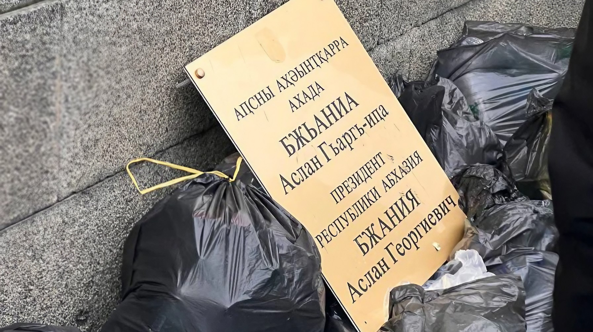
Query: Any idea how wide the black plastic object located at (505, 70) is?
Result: Approximately 34.3 centimeters
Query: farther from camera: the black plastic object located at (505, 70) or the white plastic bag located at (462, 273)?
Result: The black plastic object
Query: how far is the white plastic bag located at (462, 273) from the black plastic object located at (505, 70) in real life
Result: Approximately 63.8 centimeters
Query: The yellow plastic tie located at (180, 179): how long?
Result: Approximately 19.5 centimeters
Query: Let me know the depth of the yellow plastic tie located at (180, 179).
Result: Approximately 143.0 centimeters
